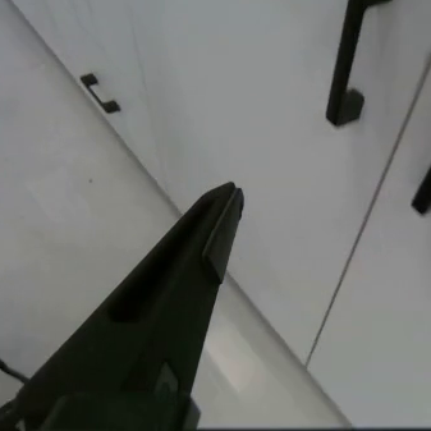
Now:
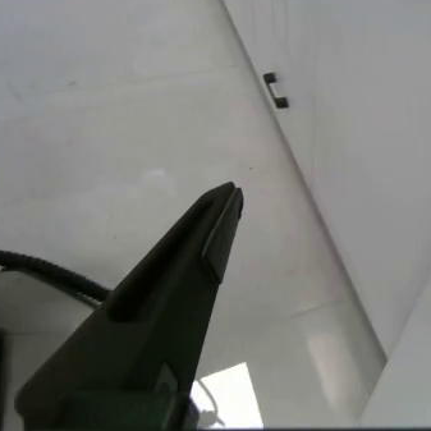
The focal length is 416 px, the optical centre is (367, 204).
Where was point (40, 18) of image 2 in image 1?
out of view
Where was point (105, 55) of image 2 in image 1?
out of view
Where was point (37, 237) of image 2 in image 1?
out of view
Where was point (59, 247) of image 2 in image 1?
out of view
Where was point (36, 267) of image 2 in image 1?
out of view
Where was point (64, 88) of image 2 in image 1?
out of view
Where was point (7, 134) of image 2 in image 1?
out of view
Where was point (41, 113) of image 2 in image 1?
out of view
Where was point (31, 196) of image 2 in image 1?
out of view
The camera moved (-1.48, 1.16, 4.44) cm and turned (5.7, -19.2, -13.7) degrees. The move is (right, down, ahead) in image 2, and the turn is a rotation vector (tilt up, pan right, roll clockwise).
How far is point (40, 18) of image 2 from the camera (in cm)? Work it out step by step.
Same point in image 1: out of view, so can't triangulate
Depth by eye ≈ 99.3 cm
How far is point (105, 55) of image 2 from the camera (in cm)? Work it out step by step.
Same point in image 1: out of view, so can't triangulate
Depth by eye ≈ 96.8 cm
